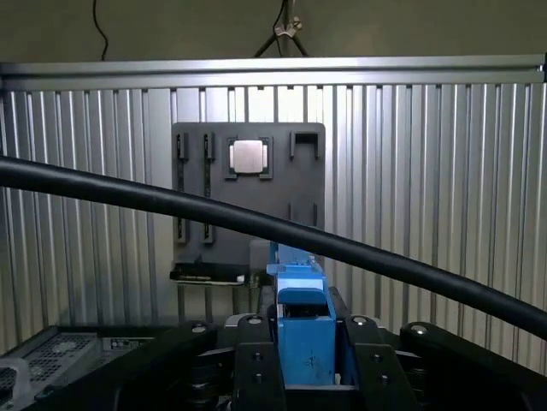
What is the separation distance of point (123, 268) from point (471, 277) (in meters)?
0.491

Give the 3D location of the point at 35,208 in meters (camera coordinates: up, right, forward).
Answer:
(0.001, -0.337, 0.471)

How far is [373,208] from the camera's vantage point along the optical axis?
46.5 centimetres

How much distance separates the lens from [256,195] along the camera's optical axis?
1.501 ft

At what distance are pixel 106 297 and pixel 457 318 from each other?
0.504 m

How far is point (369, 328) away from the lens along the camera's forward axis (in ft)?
0.358

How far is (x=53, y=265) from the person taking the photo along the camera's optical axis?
0.476m

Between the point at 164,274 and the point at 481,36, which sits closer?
the point at 164,274

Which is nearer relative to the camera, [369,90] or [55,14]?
[369,90]

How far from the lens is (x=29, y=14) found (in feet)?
4.257

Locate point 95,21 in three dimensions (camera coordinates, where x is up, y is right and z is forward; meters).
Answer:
(0.727, -0.691, 1.291)

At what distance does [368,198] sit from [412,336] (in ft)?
1.227

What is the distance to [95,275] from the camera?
477 mm

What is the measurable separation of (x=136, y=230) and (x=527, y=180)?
55.0 cm

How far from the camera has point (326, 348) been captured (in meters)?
0.114

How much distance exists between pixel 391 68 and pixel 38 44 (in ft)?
4.731

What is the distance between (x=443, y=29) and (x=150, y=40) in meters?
1.139

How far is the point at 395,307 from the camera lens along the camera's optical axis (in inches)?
18.81

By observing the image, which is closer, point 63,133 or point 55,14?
point 63,133

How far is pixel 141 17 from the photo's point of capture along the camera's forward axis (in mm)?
1291

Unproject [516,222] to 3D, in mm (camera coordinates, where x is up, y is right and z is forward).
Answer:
(-18, 339, 464)
